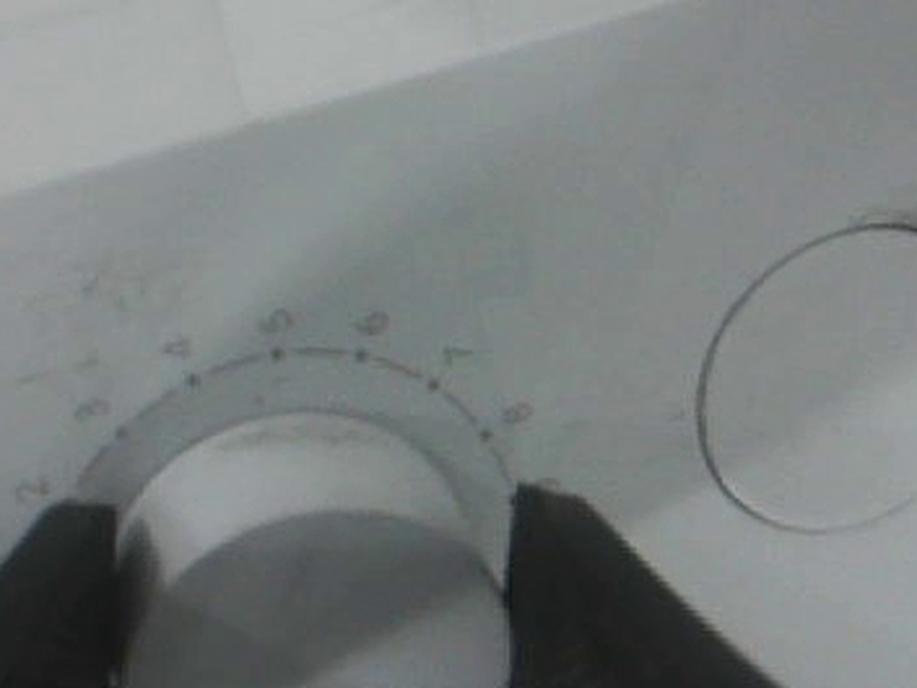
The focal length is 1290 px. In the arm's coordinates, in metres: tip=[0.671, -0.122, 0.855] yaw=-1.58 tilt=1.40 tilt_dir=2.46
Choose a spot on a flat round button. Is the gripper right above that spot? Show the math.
Flat round button: pixel (850, 375)
Where the gripper would land: (308, 597)
Gap right in the picture ~ -0.008 m (measured in the arm's xy plane; from this camera angle, the point appears right of the landing spot)
Gap up in the picture ~ -0.011 m (measured in the arm's xy plane; from this camera angle, the point appears above the landing spot)
Picture right, in the arm's axes = (cos(yaw), sin(yaw)) = (cos(-1.58), sin(-1.58)) = (-0.009, -1.000)
Picture up, in the arm's axes = (-sin(yaw), cos(yaw)) = (1.000, -0.009)
Move = gap right * picture right + gap up * picture up = -0.008 * (-0.009, -1.000) + (-0.011) * (1.000, -0.009) = (-0.011, 0.008) m
Target = tip + move = (0.671, -0.122) + (-0.011, 0.008) = (0.660, -0.114) m
Length of the move = sqrt((-0.011)**2 + 0.008**2) = 0.014 m
Lined up (within 0.02 m)? 0.014 < 0.02, so yes
